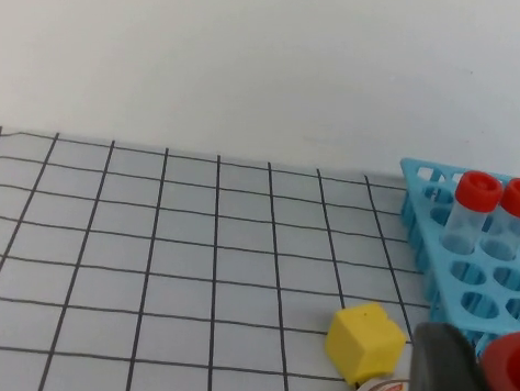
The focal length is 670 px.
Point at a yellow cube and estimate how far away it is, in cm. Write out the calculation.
Location: (364, 344)
Edges: (326, 353), (402, 330)
Span in the image = √((402 - 326)² + (353 - 330)²) = 79 px
Actual span ≈ 5.6 cm
Depth = focal length · actual span / span in the image = 670 · 5.6 / 79 = 47.5 cm
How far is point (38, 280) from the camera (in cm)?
48.1
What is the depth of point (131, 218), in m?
0.565
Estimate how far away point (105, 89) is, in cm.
63.1
